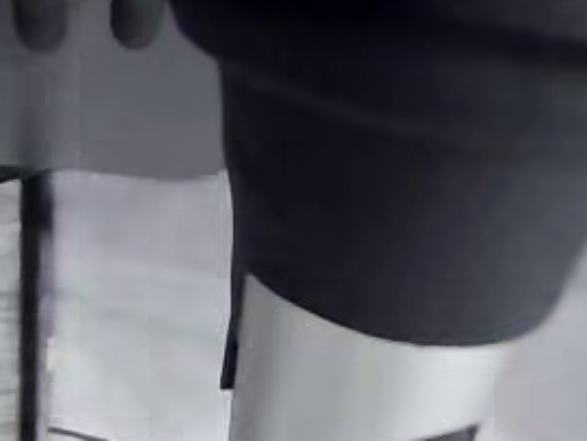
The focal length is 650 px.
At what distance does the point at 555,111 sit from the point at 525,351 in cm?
44.8

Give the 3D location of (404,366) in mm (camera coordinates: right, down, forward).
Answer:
(11, 16, 78)

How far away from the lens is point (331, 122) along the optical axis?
0.215 ft

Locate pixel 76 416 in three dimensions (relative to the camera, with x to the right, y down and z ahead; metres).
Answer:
(-0.269, 0.240, 0.800)

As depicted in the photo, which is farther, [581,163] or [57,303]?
[57,303]

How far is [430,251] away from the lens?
70 mm

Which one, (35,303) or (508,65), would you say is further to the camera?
(35,303)

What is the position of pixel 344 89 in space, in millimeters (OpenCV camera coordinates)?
(5, -12, 62)

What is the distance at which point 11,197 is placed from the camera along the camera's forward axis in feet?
2.426

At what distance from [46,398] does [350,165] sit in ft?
2.582

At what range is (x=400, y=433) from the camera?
0.082 meters

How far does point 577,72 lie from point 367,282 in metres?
0.029

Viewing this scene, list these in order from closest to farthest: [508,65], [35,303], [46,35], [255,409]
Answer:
[508,65] → [255,409] → [46,35] → [35,303]

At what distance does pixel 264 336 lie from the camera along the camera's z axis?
0.085 metres

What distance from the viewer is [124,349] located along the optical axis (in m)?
0.796

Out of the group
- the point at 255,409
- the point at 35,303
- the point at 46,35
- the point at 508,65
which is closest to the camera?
the point at 508,65

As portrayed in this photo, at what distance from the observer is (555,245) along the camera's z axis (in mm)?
71

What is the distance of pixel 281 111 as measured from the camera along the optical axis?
69mm

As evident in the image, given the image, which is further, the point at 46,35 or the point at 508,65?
the point at 46,35

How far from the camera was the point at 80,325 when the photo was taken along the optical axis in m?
0.801
